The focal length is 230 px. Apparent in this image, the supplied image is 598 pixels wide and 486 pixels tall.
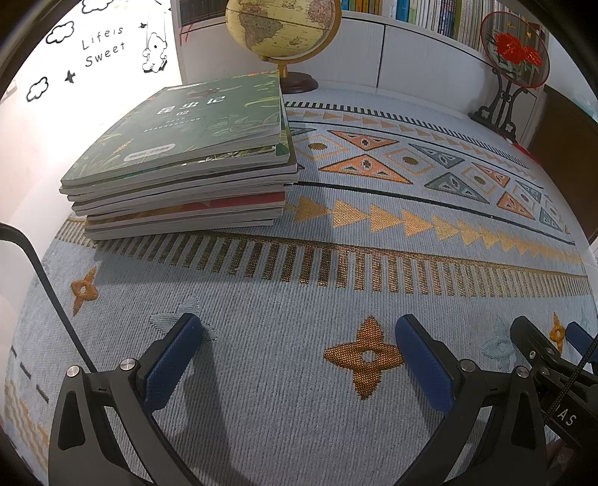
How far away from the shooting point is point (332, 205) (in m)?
0.16

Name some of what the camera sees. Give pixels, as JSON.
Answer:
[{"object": "globe", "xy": [280, 26]}, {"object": "black stand", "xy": [499, 111]}]

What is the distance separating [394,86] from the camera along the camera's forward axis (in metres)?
0.40

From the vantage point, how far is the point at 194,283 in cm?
12.5

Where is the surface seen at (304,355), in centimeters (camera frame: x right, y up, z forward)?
(0.3, -5.1, 10.3)

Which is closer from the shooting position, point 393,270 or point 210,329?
point 210,329

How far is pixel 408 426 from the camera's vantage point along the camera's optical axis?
0.08m

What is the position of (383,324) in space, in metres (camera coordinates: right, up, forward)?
(0.046, -0.040, 0.112)

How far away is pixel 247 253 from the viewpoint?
13.8cm

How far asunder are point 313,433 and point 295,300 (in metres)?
0.07

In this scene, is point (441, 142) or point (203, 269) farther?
point (441, 142)

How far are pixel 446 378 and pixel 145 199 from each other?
17.0 centimetres

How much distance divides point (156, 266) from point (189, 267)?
0.03 m

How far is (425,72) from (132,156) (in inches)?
22.98

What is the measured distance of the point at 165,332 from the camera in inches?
4.17

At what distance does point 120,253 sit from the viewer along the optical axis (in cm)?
13.6

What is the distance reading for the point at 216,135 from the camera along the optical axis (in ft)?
0.36

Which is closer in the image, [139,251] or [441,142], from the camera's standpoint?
[139,251]
